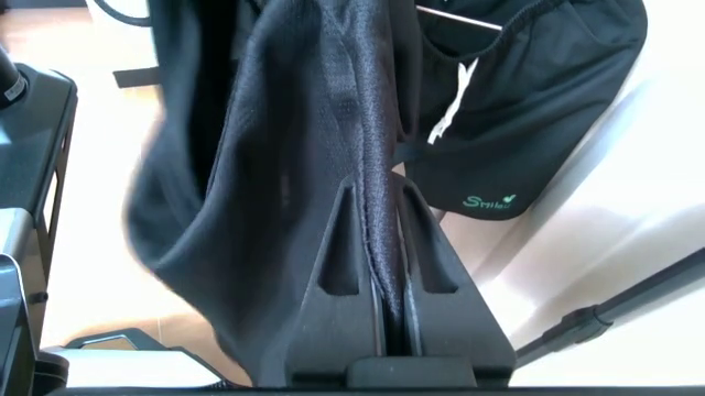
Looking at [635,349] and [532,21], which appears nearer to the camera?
[532,21]

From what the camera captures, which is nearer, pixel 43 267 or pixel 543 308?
pixel 43 267

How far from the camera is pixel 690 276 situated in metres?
0.286

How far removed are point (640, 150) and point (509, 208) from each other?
0.215 m

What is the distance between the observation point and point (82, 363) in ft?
2.398

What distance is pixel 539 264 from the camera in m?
0.708

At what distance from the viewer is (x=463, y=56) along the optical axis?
42.9cm

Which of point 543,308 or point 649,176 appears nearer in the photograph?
point 649,176

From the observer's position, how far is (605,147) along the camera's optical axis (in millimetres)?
514

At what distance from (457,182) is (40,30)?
6.788ft

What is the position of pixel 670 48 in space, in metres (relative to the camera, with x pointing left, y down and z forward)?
(-0.383, -0.172, 0.418)

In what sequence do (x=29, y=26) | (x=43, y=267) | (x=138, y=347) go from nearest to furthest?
(x=43, y=267) < (x=138, y=347) < (x=29, y=26)

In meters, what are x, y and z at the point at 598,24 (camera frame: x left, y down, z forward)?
(-0.287, -0.193, 0.403)

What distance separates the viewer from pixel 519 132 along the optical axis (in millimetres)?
513

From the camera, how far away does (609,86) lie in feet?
1.428

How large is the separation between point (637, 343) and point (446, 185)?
0.409m

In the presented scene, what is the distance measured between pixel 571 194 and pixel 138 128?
145.9cm

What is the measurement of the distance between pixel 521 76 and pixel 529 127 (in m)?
0.075

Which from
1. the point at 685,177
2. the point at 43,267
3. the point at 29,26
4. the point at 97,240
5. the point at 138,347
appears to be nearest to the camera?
the point at 43,267

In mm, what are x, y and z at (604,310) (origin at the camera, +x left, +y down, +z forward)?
(-262, 120, 358)

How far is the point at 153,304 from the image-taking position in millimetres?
1006

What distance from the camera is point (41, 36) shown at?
1.619 meters

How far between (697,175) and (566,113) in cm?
16.4
